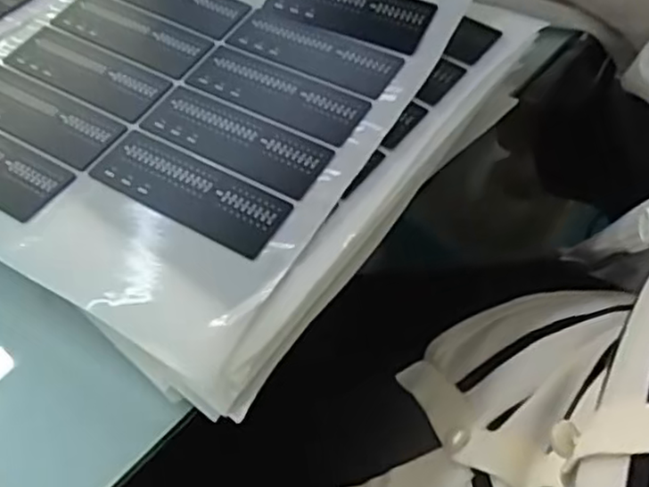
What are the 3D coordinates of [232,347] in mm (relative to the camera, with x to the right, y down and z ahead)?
(-37, 41, 278)

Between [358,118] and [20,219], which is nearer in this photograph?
[20,219]

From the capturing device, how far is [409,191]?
345 millimetres

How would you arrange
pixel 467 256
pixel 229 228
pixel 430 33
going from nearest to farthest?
pixel 229 228, pixel 430 33, pixel 467 256

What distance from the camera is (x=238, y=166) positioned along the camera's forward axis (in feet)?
1.09

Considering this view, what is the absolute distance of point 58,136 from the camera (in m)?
0.33

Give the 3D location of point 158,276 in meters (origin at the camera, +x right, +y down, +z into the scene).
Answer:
(-0.071, 0.014, 0.290)

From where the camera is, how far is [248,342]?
0.920ft

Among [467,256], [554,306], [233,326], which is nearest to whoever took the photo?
[233,326]

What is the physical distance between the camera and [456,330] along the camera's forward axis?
0.43 metres

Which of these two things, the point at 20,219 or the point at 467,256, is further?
the point at 467,256

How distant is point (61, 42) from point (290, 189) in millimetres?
170

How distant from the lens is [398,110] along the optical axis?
14.17 inches

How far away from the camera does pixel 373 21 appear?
1.281ft

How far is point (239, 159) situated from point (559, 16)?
0.23 meters

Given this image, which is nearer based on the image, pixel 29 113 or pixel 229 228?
pixel 229 228

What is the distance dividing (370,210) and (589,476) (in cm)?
13.4

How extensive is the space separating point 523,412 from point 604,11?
25.3cm

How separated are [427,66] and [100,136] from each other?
175 mm

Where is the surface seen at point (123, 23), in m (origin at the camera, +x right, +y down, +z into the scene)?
(-0.117, -0.127, 0.389)

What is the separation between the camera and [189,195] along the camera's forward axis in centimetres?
31.8

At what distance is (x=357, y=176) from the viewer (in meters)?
0.33

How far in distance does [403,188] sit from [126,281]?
0.14 metres
